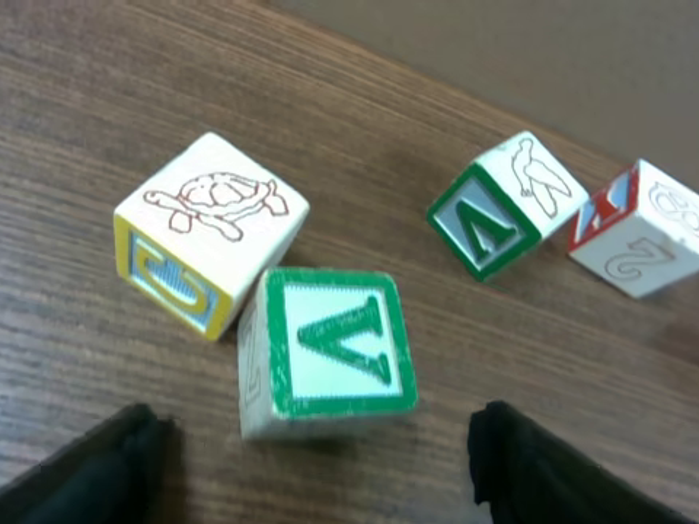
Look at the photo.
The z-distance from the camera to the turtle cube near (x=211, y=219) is 9.9cm.
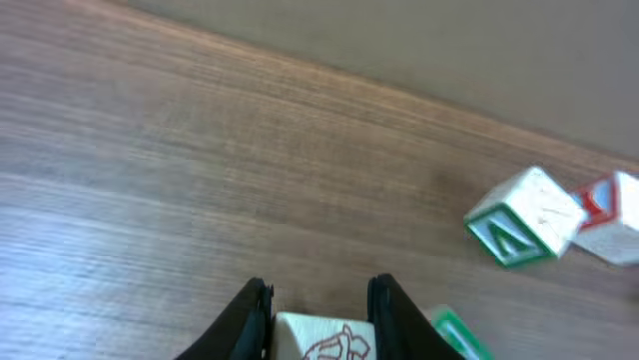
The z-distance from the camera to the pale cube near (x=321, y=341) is 8.7cm.
